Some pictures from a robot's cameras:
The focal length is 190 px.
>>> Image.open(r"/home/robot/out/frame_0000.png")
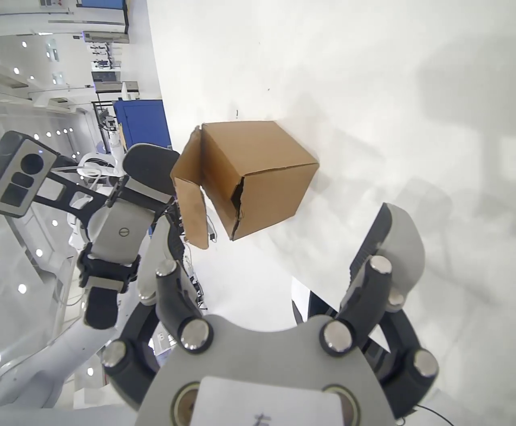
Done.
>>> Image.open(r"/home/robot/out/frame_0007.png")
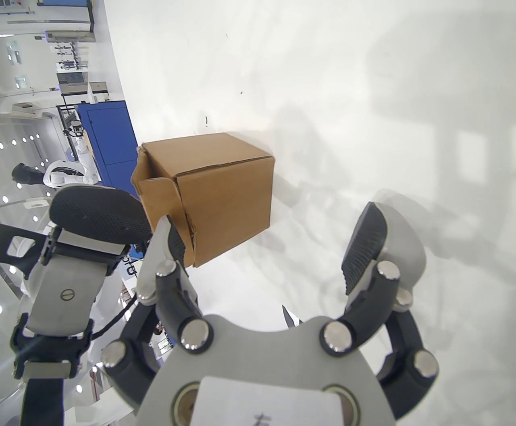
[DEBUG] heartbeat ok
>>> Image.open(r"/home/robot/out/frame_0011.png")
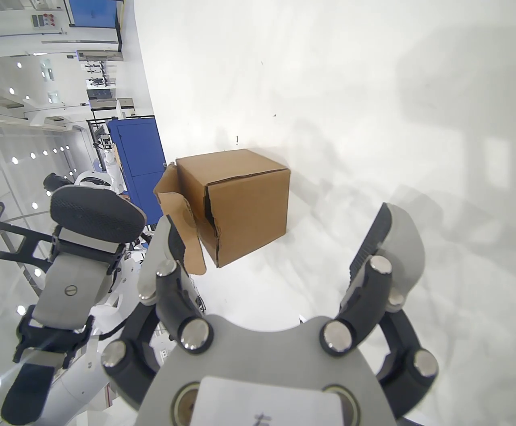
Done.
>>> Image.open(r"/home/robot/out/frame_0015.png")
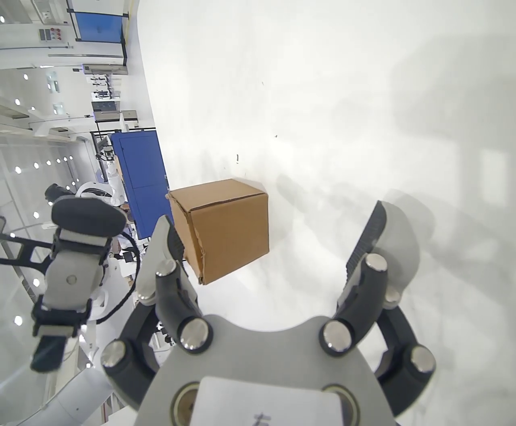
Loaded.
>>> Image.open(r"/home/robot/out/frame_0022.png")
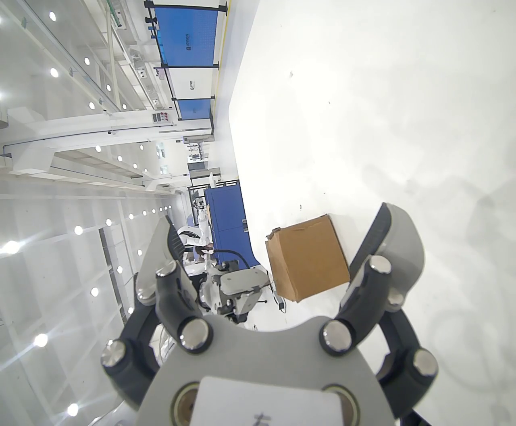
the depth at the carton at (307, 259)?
24 cm

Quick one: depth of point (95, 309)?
366 cm

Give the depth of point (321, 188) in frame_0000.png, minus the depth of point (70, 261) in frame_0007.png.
6 cm

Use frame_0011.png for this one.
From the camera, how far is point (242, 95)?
21 cm

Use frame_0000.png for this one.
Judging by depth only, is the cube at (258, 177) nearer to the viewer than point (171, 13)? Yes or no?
Yes

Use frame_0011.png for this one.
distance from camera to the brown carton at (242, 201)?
15 cm

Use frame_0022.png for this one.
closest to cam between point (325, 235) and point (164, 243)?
Point (164, 243)

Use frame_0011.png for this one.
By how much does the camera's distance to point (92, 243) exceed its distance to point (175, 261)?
4 cm

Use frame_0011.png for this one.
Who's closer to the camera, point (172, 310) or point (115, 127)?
Point (172, 310)

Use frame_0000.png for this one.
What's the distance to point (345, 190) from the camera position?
17 cm

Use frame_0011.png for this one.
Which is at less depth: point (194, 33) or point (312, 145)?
Point (312, 145)

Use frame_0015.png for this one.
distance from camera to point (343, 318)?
7 cm

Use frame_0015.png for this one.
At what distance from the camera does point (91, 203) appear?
17 cm

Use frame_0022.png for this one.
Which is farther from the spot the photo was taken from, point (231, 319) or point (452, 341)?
Point (231, 319)

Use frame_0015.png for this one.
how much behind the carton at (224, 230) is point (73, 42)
359 cm

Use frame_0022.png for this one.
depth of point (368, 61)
17 cm

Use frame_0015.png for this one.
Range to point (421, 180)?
10 cm

